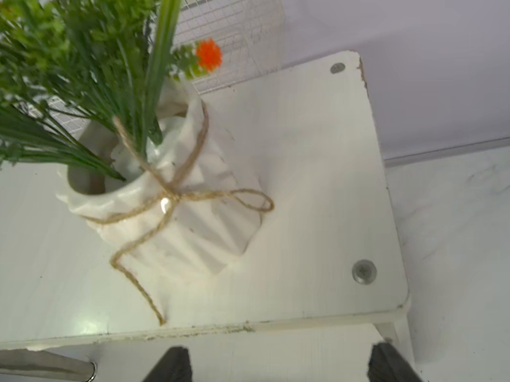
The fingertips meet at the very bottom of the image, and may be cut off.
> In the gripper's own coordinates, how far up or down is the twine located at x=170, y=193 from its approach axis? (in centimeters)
up by 1.6 centimetres
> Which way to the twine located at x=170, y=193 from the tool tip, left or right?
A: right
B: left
B
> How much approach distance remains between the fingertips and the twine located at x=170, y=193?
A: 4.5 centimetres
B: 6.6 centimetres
B
